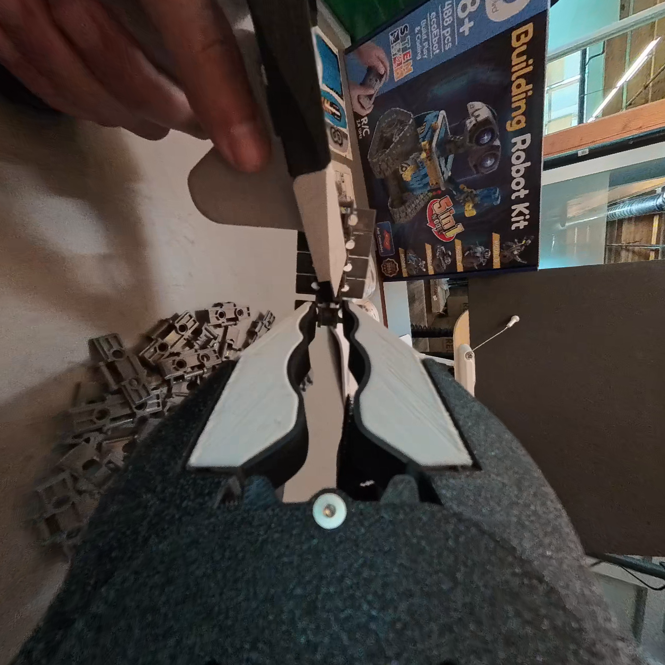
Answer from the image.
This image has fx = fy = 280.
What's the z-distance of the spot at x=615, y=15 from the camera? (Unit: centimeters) Roughly 254.1cm.
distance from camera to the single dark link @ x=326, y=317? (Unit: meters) Roughly 0.153m.
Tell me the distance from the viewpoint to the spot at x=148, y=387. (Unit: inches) Roughly 5.7in.
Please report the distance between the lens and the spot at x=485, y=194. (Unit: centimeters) Roughly 36.1cm.
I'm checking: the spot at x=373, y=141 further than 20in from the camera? No.
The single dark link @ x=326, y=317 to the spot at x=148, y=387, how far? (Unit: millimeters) Roughly 99mm.
